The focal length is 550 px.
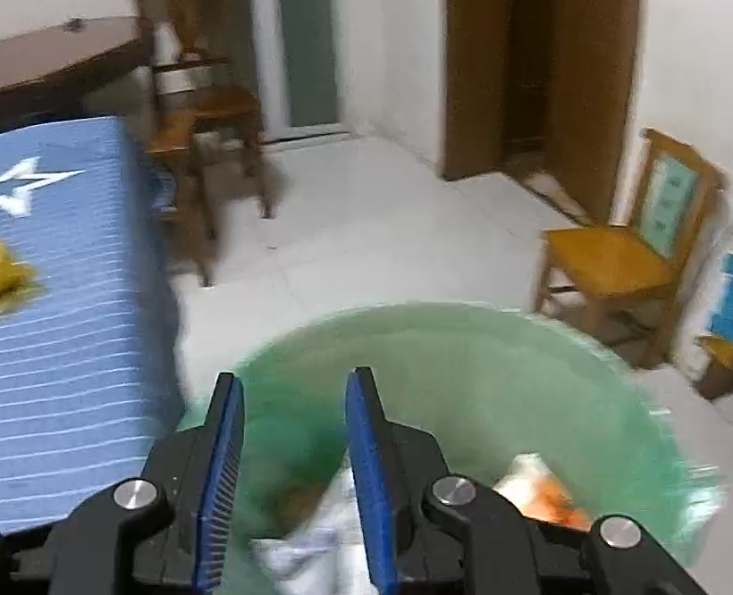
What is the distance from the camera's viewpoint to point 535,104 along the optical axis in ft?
6.875

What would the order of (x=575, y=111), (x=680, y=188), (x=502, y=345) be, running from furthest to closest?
(x=575, y=111)
(x=680, y=188)
(x=502, y=345)

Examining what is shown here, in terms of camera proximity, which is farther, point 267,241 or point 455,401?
point 267,241

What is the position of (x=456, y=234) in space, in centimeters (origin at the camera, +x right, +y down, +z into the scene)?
(29.6, -20.3, 177.5)

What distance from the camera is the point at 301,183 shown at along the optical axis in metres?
2.078

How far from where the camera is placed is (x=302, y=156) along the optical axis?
230.0cm

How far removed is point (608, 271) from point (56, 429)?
3.662 ft

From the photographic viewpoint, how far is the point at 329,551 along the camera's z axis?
280 mm

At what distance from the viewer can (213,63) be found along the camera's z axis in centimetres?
189.3

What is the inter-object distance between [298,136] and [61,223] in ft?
7.138

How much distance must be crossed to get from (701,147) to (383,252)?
0.983 m

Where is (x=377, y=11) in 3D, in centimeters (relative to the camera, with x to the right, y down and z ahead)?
(7.8, -126.6, 220.9)

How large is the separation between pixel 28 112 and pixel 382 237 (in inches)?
44.81

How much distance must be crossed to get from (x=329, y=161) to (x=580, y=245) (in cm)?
132.2

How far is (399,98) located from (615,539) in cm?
238.9

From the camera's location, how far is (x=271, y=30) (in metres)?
2.143

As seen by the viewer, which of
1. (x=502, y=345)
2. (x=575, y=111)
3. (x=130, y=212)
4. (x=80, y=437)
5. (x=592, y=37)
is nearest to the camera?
(x=80, y=437)

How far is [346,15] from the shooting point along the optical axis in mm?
2168

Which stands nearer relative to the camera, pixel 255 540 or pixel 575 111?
pixel 255 540

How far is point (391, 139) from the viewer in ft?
8.062

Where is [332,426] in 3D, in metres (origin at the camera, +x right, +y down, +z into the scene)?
(-0.021, 0.081, 0.339)

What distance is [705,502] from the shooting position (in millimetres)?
192

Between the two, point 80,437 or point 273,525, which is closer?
point 80,437
